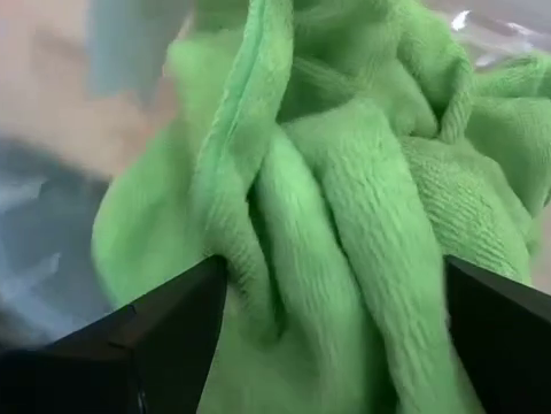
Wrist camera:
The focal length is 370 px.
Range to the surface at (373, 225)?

0.093 meters

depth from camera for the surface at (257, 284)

0.103 meters

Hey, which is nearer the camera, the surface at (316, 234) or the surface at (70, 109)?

the surface at (316, 234)

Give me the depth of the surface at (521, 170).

0.162 meters

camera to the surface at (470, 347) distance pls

0.085 meters

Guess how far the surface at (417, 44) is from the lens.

0.149 meters

